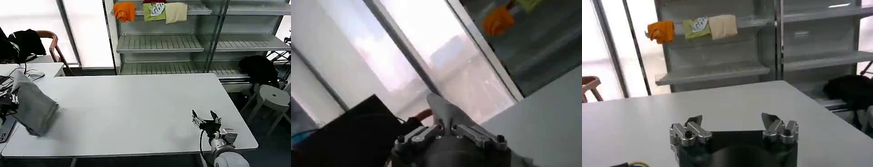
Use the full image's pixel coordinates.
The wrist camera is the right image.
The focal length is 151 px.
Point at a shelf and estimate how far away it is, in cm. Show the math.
Location: (713, 72)
Opposite edges: (656, 78), (765, 66)
Apparent span = √((765 − 656)² + (78 − 66)²) = 110 px
True span ≈ 91.7 cm
Depth = focal length × true span ÷ apparent span = 151 × 91.7 ÷ 110 = 125.9 cm
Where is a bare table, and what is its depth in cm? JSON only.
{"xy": [649, 118], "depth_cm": 44.8}
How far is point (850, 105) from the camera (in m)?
1.13
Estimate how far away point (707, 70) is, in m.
1.30
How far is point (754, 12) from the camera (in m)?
1.42
